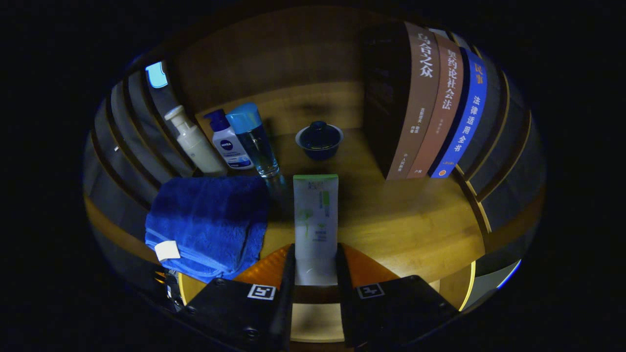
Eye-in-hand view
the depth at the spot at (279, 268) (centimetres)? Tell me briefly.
From the lens, the spot at (279, 268) is about 9.5 centimetres away.
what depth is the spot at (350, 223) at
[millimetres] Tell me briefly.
The range from the camera to the spot at (350, 223) is 193 millimetres.
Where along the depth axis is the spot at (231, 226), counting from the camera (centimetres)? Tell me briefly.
From the viewpoint of this photo, the spot at (231, 226) is 14.1 centimetres away.
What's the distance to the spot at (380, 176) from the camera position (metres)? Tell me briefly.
Looking through the camera, the spot at (380, 176) is about 0.236 metres away.
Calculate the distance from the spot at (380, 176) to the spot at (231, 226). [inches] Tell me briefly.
Measured in 3D, the distance from the spot at (380, 176) to the spot at (231, 226) is 8.6 inches.
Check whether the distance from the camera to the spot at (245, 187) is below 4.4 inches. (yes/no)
No
